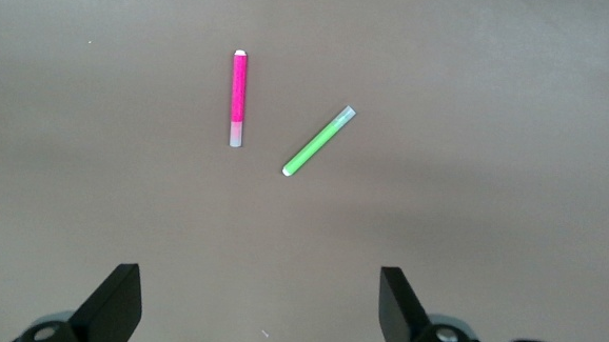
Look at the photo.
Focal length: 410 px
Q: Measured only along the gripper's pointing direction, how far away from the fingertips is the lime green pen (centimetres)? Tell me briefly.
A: Still 40.6 centimeters.
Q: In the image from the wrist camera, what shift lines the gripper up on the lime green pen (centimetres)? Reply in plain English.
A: Needs 6.4 centimeters to the right and 0.7 centimeters up to point at the lime green pen.
